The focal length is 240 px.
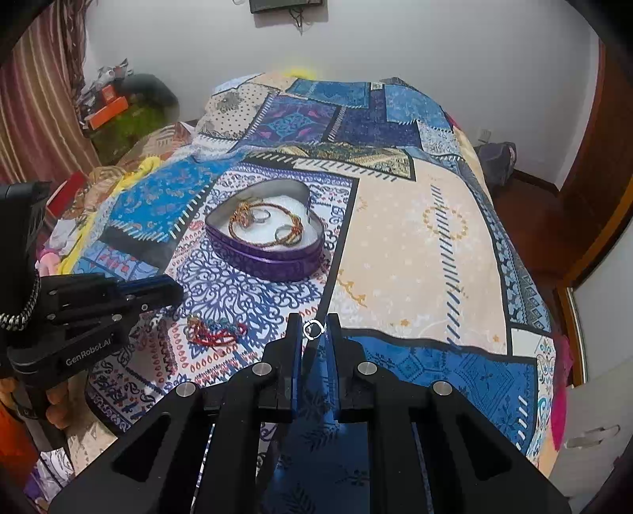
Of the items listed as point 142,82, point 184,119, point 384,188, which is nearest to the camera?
point 384,188

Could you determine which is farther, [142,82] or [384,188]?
[142,82]

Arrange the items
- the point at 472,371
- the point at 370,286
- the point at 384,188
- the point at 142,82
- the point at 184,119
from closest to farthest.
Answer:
the point at 472,371 → the point at 370,286 → the point at 384,188 → the point at 142,82 → the point at 184,119

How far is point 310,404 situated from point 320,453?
0.03 meters

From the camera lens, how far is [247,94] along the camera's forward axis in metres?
0.56

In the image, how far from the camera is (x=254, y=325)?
0.16 metres

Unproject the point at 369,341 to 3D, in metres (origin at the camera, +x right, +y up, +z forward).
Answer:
(0.040, -0.053, 0.152)

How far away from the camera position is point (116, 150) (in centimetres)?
115.3

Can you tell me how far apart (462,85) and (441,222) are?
4.646ft

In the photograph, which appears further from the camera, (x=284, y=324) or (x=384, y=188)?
(x=384, y=188)

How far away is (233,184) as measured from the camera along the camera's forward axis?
28.1 centimetres

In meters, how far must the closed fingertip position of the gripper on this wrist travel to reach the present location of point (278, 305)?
0.05

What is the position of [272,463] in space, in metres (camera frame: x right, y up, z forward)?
(-0.018, -0.103, 0.091)

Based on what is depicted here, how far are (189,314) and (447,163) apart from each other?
1.639ft

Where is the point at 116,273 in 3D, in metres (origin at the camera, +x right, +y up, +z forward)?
(-0.202, -0.013, 0.199)

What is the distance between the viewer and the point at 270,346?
0.306 ft

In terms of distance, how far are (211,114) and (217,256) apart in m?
0.52

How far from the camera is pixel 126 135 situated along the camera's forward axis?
3.537 ft

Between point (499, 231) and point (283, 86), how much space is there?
0.71m

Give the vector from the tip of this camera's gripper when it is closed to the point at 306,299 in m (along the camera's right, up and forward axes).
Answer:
(-0.003, 0.008, 0.049)

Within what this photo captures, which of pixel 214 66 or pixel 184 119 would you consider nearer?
pixel 214 66

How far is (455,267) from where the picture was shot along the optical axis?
0.20 metres

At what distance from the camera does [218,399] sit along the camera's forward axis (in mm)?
66

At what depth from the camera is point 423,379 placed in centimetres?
12.9

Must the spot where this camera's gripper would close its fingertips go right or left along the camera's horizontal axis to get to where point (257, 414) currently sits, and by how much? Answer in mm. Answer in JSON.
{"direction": "left", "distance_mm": 17}

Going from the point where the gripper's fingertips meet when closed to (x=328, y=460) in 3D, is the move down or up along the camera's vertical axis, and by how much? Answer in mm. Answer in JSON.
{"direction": "down", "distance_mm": 62}

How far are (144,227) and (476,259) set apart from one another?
376mm
